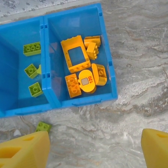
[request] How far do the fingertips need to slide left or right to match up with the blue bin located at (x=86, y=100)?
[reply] It's 0.018 metres left.
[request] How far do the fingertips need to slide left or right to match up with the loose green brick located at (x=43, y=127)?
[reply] It's 0.133 metres left.
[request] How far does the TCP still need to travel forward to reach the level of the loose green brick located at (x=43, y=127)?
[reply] Approximately 0.229 metres.
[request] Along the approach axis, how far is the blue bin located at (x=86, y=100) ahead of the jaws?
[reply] Still 0.234 metres.
